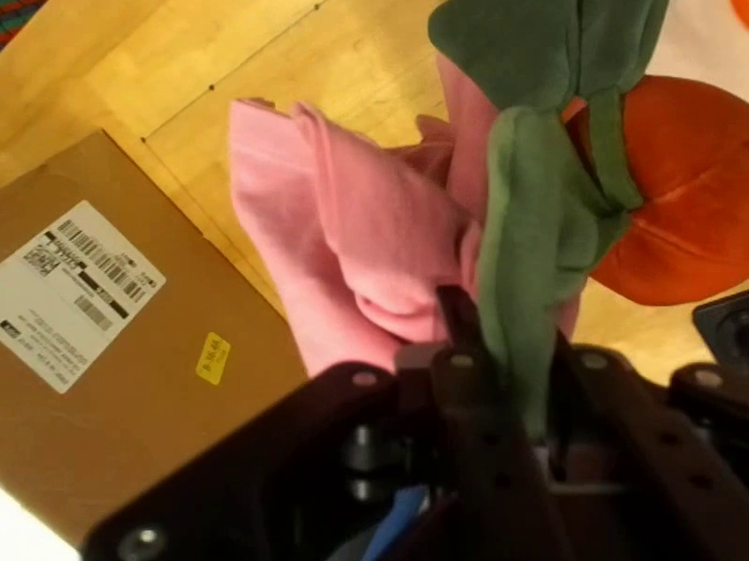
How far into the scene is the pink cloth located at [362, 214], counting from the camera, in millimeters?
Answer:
185 mm
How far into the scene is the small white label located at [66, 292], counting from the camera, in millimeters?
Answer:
554 mm
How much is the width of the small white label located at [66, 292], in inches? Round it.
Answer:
4 in
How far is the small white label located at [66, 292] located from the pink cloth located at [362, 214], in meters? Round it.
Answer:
0.44 m
